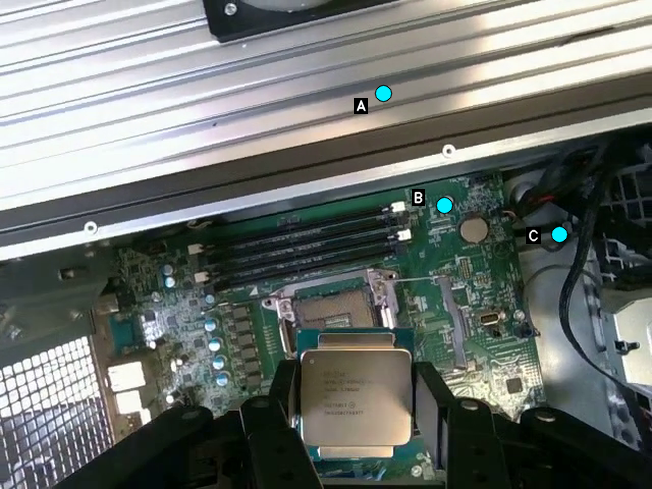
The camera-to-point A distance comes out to 32.2 centimetres.
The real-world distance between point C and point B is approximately 9.9 centimetres.
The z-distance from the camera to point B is 30.0 centimetres.
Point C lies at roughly 31.4 centimetres from the camera.
